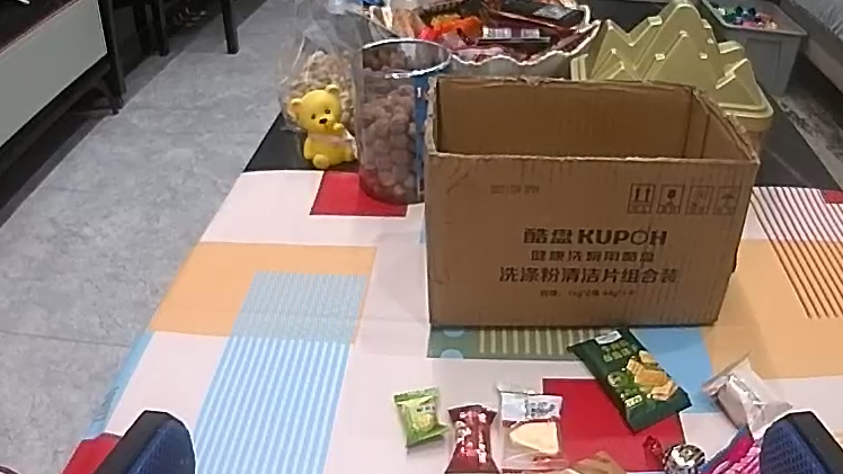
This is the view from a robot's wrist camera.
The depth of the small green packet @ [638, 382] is 48.1 cm.
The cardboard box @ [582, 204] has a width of 22.9 cm.
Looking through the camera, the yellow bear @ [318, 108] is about 71.8 cm away.
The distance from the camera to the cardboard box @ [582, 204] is 47.1 cm.
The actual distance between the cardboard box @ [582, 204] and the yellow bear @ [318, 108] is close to 36.1 cm.
